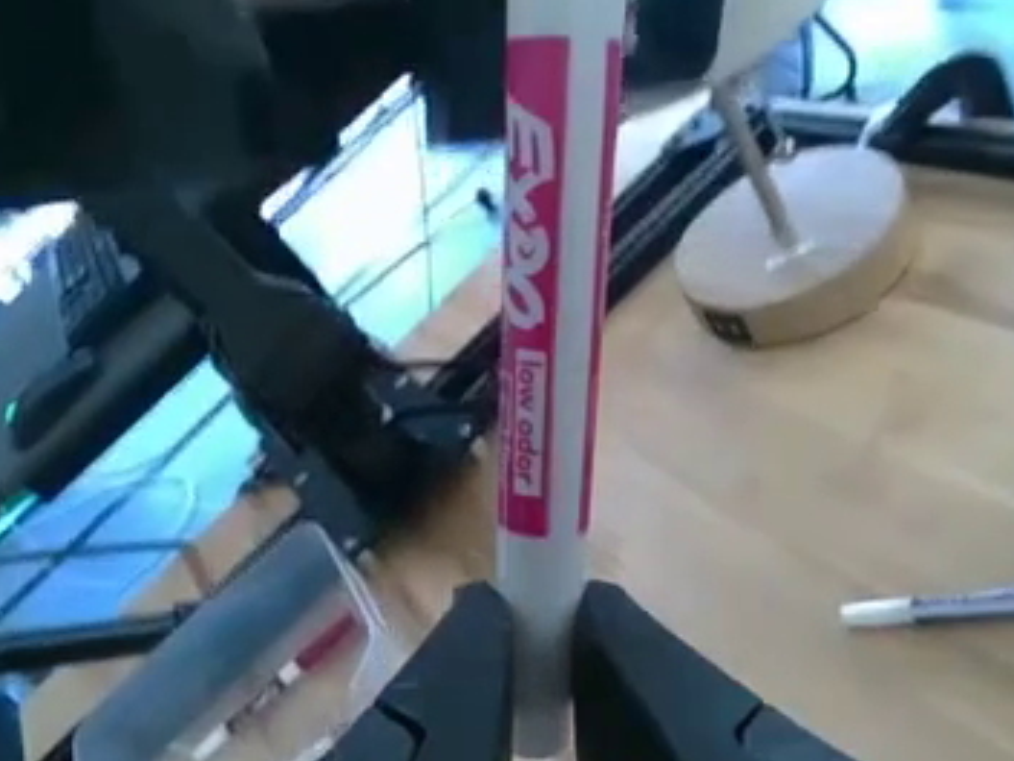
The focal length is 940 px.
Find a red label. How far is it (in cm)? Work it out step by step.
Pixel: (548, 318)
Opposite edges: (526, 531), (539, 38)
Apparent size = sqrt((539 - 526)^2 + (531 - 38)^2) = 493 px
Actual size: about 4.5 cm
Distance from the camera = focal length * actual size / apparent size = 940 * 4.5 / 493 = 8.6 cm
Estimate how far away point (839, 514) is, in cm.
45.2
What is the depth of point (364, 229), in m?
3.112
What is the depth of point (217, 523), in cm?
78.0
